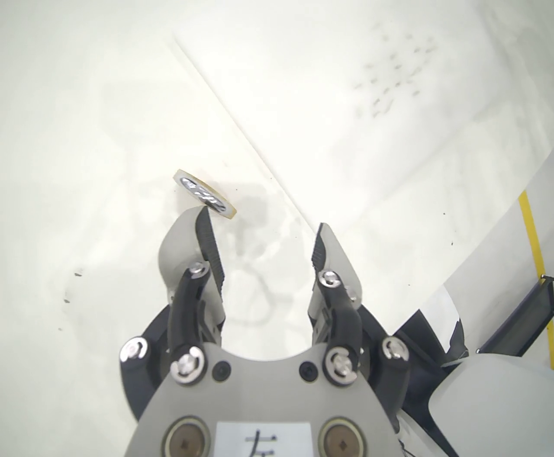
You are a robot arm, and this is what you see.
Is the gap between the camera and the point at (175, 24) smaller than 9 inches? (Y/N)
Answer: Y
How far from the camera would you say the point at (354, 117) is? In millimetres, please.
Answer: 179 millimetres
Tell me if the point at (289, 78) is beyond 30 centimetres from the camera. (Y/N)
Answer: N
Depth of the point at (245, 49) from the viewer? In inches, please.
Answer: 6.0 inches
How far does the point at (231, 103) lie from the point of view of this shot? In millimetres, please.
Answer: 156 millimetres
